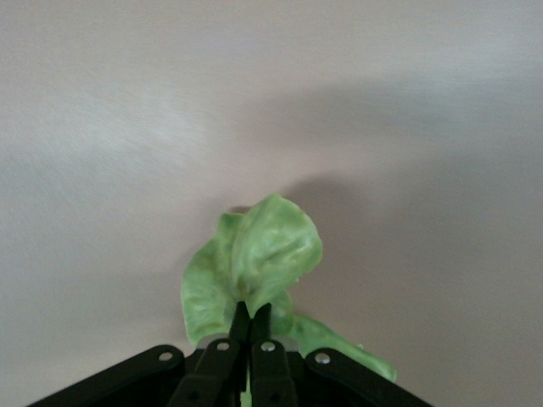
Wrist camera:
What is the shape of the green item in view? Irregular, with rounded, curled edges
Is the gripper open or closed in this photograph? Closed or nearly closed
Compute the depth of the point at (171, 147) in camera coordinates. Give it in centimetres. 17.9 centimetres.
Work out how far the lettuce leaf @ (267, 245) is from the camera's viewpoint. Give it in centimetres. 15.3 centimetres.
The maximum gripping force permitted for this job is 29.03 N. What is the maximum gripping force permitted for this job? The maximum gripping force permitted is 29.03 N.
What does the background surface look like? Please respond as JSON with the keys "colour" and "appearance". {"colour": "grey", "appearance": "smooth, plain and softly reflective"}
